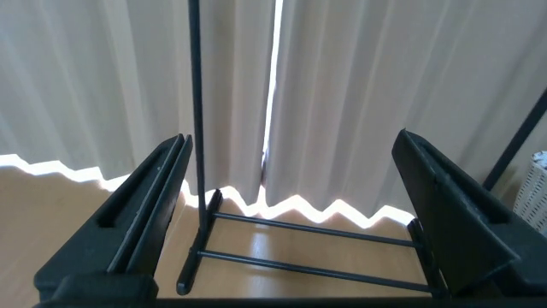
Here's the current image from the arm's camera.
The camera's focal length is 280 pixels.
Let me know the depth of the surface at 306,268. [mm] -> 869 millimeters
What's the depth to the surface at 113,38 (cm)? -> 82.6 centimeters
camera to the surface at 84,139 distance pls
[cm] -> 104.8 centimeters
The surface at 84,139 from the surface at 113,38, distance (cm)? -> 43.0 centimeters
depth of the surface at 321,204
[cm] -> 104.2 centimeters
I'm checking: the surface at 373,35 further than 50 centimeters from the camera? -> Yes
